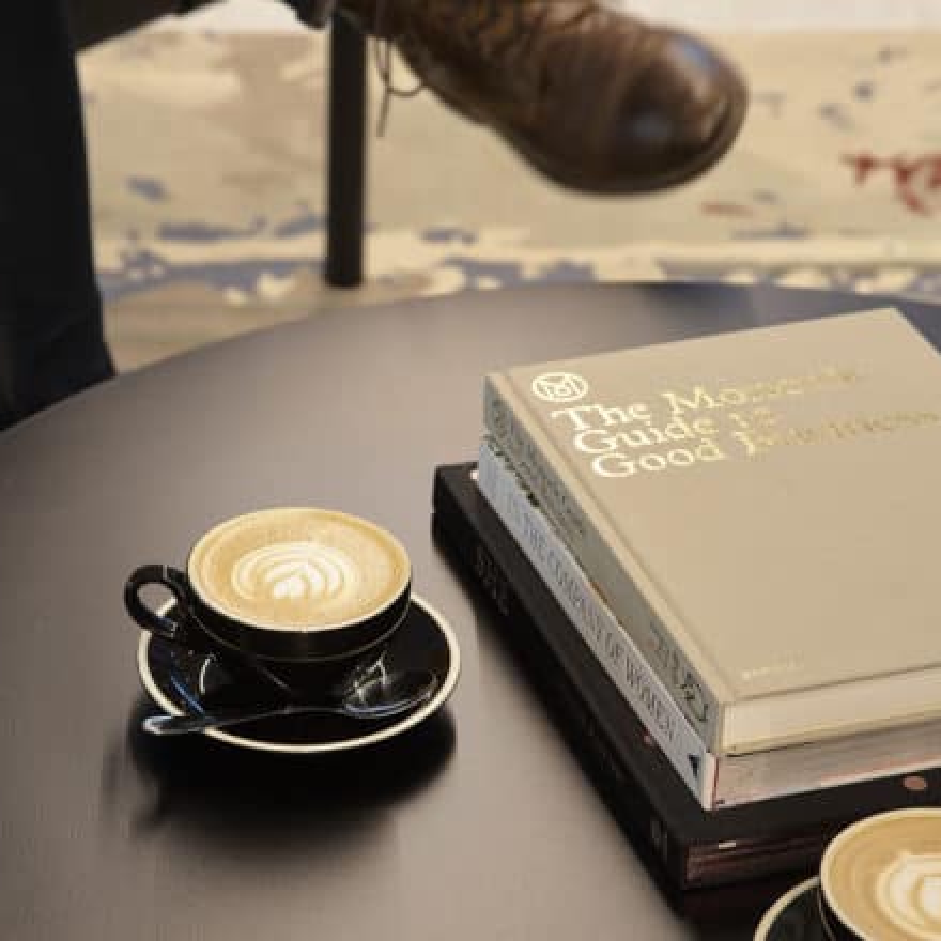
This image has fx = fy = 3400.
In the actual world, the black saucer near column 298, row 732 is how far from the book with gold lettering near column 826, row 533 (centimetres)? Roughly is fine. Approx. 23 centimetres
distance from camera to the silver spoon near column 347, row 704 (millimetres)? Approx. 1385 millimetres
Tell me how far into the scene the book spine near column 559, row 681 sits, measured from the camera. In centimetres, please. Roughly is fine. Approx. 140 centimetres
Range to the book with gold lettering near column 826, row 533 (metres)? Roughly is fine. Approx. 1.38 metres
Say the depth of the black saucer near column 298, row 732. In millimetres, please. Approx. 1372 millimetres
